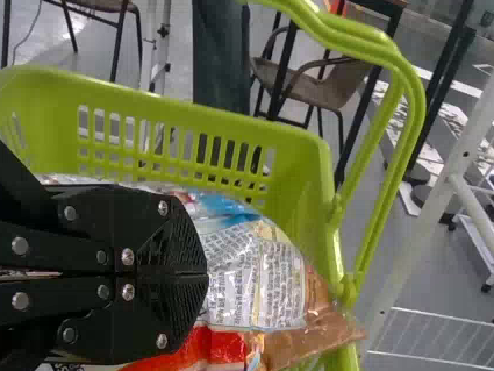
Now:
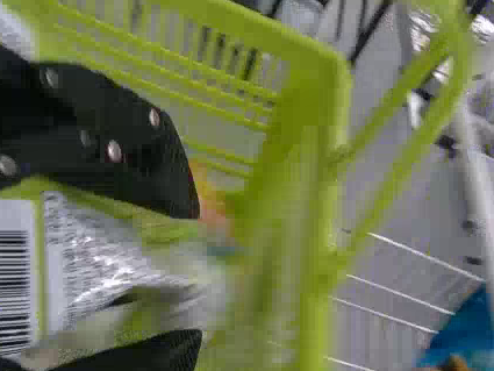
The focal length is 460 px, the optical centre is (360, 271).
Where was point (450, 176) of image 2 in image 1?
[457, 247]
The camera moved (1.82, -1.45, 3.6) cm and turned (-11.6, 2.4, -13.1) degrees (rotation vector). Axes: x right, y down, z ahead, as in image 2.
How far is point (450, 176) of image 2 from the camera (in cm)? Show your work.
In image 1: (457, 247)
Lens distortion: small
Corrected for the turn = (457, 247) rotated by (11.6, -2.4, 13.1) degrees = (453, 174)
Disparity in x = 453 − 450 = 3 px, too small to triangulate
Depth by eye ≈ 229.1 cm
